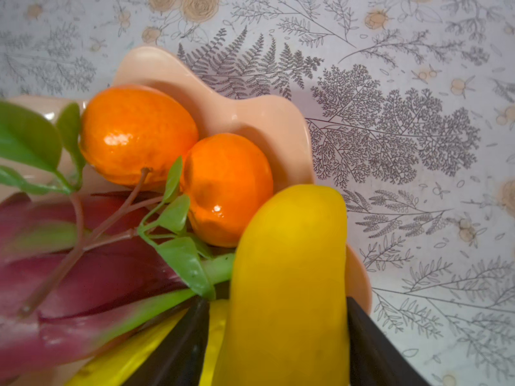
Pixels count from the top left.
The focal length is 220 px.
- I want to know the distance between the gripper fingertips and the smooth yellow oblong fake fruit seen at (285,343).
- It measures 23 millimetres.
